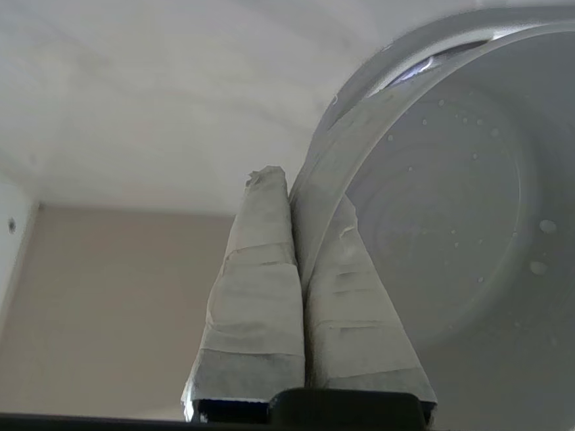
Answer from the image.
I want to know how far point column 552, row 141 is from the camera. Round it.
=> Close to 17 centimeters.
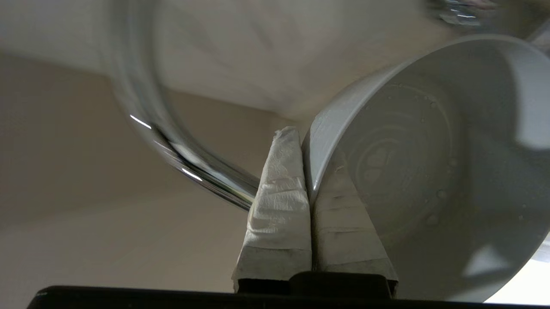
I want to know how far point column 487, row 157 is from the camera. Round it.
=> Close to 16 centimeters.
